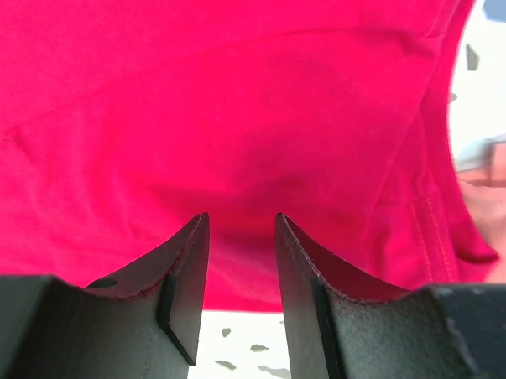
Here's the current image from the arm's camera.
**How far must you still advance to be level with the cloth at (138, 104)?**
5.6 centimetres

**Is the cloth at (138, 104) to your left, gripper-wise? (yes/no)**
Yes

